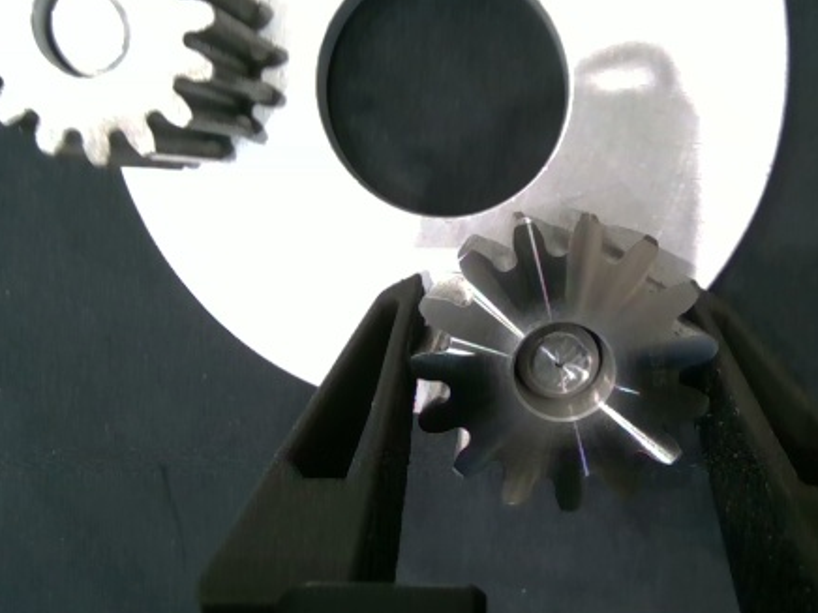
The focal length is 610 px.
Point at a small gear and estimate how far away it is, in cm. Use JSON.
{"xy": [563, 353], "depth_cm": 9.8}
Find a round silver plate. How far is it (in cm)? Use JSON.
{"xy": [284, 242], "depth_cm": 13.2}
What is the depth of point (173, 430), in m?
0.15
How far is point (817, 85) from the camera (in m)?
0.13
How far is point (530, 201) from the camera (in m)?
0.13
